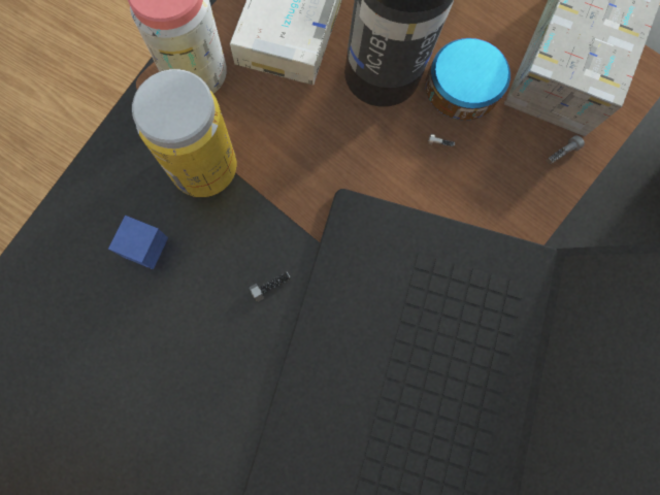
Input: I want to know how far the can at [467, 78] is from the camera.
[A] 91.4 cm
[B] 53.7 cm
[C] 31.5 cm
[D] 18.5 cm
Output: [B] 53.7 cm
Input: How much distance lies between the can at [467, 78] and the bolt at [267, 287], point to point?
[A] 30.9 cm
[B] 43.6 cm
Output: [A] 30.9 cm
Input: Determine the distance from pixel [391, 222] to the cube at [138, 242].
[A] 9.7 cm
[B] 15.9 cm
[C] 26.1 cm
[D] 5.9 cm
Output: [C] 26.1 cm
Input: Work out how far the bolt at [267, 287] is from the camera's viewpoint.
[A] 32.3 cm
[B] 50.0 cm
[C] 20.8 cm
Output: [B] 50.0 cm
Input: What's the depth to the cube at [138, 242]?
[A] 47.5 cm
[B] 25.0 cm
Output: [A] 47.5 cm
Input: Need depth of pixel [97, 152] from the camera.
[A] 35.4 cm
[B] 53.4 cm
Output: [B] 53.4 cm
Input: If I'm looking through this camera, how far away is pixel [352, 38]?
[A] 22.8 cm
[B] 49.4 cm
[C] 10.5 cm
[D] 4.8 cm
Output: [B] 49.4 cm
